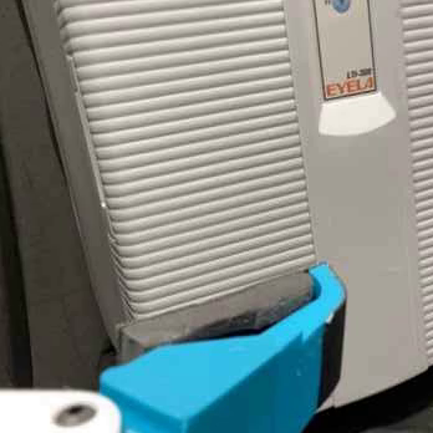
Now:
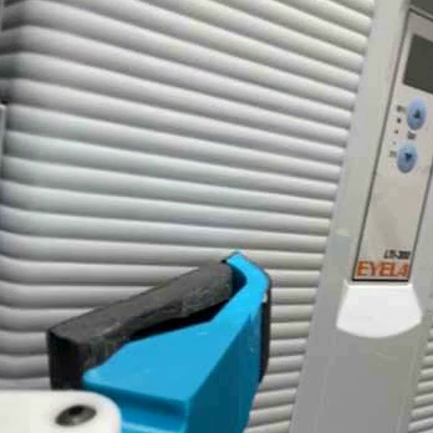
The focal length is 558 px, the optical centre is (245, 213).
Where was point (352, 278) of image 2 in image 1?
[324, 98]
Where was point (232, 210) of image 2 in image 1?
[213, 76]
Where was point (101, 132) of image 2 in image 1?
[116, 54]
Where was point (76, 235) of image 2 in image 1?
[124, 115]
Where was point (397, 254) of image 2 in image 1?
[358, 73]
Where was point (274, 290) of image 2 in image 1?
[262, 119]
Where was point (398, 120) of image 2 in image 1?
out of view
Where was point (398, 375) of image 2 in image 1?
[391, 159]
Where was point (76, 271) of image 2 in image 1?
[131, 135]
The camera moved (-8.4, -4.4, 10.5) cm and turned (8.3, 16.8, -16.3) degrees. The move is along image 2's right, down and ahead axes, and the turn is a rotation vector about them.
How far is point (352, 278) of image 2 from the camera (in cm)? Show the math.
In image 1: (324, 98)
Lens distortion: small
Without the rotation = (324, 98) rotated by (-8.3, -16.8, 16.3) degrees = (178, 183)
Shift in x = 178 - 352 = -174 px
Pixels from centre = 178 - 245 = -67 px
Depth = (focal length * move right - pixels from centre * move ahead) / shift = (558 * (-8.4) - (-67) * 10.5) / (-174) = (-4687.2 - (-703.5)) / (-174) = -3983.7 / (-174) = 22.9 cm
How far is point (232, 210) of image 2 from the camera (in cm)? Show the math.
In image 1: (213, 76)
Lens distortion: small
Without the rotation = (213, 76) rotated by (-8.3, -16.8, 16.3) degrees = (77, 127)
Shift in x = 77 - 232 = -155 px
Pixels from centre = 77 - 245 = -168 px
Depth = (focal length * move right - pixels from centre * move ahead) / shift = (558 * (-8.4) - (-168) * 10.5) / (-155) = (-4687.2 - (-1764)) / (-155) = -2923.2 / (-155) = 18.9 cm
